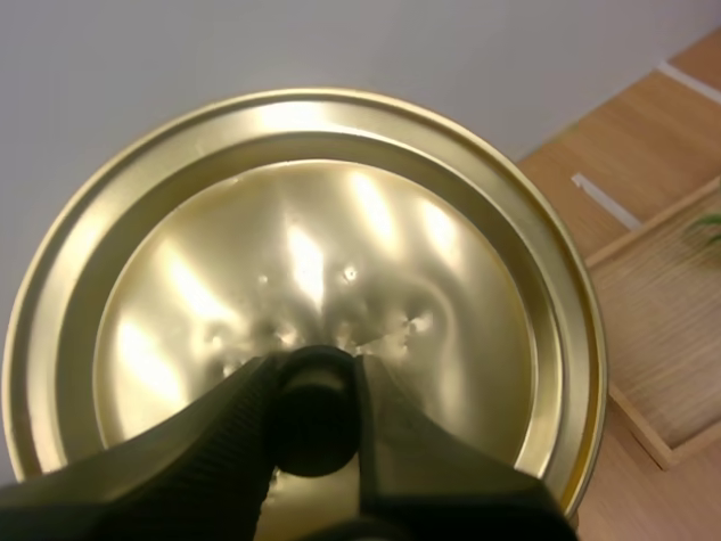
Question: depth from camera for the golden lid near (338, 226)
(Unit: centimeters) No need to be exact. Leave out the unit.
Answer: 15

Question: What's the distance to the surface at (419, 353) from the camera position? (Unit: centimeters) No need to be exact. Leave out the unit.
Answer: 15

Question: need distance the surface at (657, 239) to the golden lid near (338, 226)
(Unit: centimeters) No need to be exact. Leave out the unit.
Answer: 36

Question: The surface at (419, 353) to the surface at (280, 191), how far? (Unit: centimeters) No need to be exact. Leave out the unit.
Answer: 7

